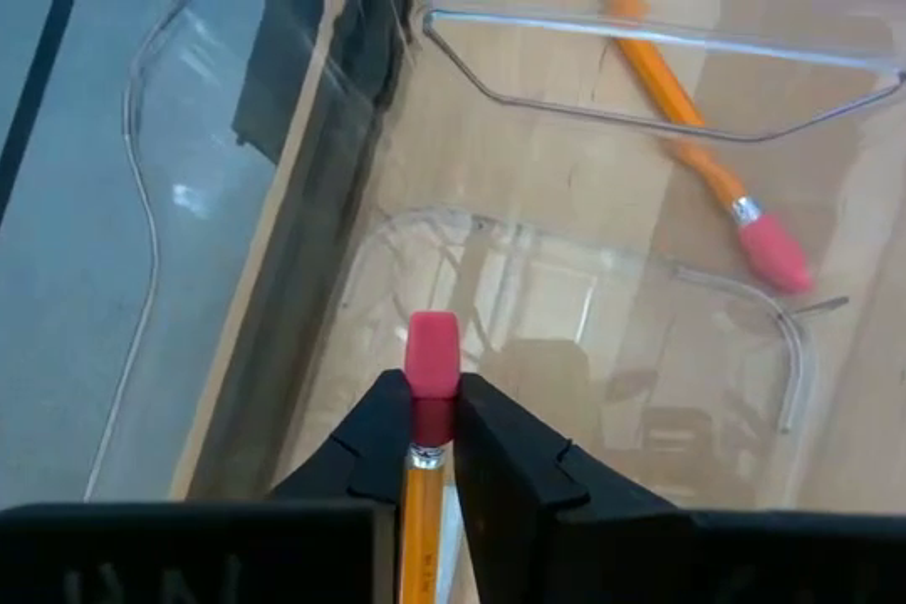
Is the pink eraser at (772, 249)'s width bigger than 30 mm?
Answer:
No
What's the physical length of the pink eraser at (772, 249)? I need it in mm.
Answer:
25 mm
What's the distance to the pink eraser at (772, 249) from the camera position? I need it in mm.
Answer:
160 mm
